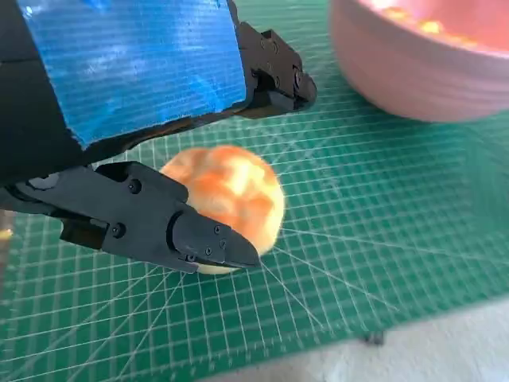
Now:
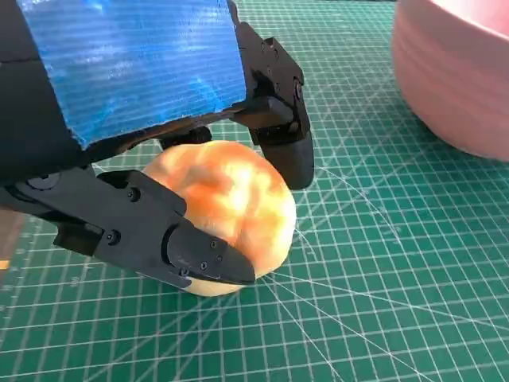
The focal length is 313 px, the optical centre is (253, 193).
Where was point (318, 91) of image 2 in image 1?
hidden
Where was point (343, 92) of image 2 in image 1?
hidden
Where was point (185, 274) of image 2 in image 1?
on the gripper
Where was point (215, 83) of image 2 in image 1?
moved
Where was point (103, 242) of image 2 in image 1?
on the gripper
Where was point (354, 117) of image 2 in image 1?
hidden
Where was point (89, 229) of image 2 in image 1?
on the gripper
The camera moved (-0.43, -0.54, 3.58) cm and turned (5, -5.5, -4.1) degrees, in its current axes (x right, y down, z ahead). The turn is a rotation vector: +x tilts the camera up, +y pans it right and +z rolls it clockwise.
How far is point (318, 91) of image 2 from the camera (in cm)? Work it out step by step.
In image 1: hidden, so can't triangulate
Estimated depth: about 26.8 cm
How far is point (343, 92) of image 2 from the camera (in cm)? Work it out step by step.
In image 1: hidden, so can't triangulate
Estimated depth: about 27.0 cm
